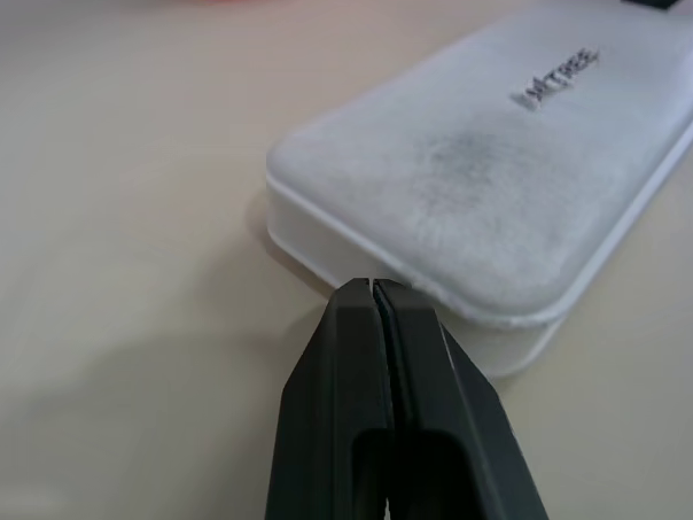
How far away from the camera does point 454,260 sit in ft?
0.301

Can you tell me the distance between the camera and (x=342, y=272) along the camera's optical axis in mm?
111

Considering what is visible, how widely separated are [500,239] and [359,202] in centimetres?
3.1

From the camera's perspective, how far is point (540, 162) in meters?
0.114

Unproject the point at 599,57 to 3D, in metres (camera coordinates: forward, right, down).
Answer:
(0.157, 0.088, -0.070)

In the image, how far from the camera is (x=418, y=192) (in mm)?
104

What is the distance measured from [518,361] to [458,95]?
78 millimetres

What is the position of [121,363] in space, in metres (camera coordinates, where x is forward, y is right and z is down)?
(0.107, -0.054, 0.025)

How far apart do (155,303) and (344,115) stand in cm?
7.1

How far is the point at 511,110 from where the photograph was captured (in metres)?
0.129

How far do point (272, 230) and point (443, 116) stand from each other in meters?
0.057

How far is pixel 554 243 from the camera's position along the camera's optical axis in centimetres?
9.5

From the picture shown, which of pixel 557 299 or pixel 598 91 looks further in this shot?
pixel 598 91

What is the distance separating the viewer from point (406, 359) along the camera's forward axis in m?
0.064

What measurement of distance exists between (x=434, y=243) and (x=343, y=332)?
3.4 centimetres

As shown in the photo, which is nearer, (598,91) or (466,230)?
(466,230)

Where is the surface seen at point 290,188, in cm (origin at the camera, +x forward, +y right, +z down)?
(10.8, -1.3, -1.7)

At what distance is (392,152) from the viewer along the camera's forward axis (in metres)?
0.113

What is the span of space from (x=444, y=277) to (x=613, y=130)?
0.077 m

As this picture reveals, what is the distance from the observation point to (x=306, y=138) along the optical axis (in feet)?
0.378
